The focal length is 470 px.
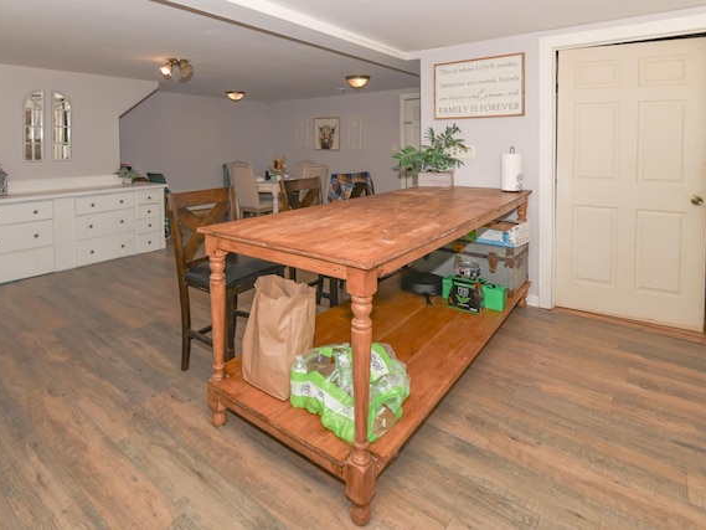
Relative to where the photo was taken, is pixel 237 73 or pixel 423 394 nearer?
pixel 423 394

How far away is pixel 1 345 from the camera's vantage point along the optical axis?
296cm

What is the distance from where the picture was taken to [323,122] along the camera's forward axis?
7729 mm

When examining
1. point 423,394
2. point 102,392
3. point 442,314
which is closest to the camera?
point 423,394

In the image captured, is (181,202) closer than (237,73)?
Yes

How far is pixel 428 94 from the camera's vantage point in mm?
3754

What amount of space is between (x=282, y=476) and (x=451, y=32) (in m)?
2.93

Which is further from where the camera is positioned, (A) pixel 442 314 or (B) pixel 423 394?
(A) pixel 442 314

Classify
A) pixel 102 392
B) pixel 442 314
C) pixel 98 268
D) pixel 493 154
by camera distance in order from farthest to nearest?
1. pixel 98 268
2. pixel 493 154
3. pixel 442 314
4. pixel 102 392

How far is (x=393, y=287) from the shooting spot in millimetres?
3312

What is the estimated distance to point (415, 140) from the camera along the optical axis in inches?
267

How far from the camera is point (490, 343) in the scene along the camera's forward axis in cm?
284

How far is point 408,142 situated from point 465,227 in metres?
5.05

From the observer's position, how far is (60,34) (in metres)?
3.44

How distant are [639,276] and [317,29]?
2.66m

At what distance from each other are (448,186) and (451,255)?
553 mm

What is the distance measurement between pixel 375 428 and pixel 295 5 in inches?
91.5

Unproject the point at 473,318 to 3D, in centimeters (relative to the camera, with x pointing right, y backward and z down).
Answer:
(71, -275, 31)

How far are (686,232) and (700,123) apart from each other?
660mm

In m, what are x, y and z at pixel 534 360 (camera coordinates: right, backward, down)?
(1.02, -2.62, 0.54)

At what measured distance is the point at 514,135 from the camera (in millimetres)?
3376

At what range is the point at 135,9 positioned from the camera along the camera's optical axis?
2.81 meters

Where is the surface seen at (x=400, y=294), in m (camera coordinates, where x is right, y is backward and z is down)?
(0.32, -3.13, 0.20)
